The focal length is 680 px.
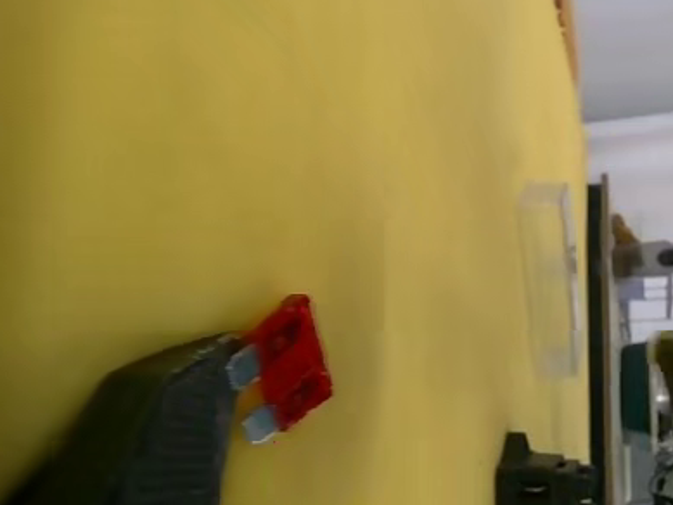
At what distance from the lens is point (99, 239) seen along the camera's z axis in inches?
3.15

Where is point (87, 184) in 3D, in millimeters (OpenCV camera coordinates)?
(-28, -8, 79)

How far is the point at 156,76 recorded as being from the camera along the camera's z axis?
0.09 meters

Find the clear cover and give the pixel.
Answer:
(544, 279)

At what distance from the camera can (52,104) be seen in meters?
0.08

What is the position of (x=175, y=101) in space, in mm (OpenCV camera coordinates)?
(-21, -20, 94)

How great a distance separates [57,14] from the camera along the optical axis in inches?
3.06

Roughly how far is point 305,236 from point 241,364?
3.6 cm

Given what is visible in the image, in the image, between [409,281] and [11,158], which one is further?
[409,281]

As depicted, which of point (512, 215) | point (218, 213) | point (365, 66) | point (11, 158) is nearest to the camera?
point (11, 158)

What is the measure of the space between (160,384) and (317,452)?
5.4 centimetres

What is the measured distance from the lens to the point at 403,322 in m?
0.17

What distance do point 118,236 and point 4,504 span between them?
32 millimetres

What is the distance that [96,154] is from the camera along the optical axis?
0.08m

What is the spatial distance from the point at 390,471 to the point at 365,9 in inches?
4.15

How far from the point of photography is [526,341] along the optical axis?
1.089 feet

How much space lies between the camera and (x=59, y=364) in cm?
7.2

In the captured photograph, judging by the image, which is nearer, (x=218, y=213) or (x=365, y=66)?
(x=218, y=213)
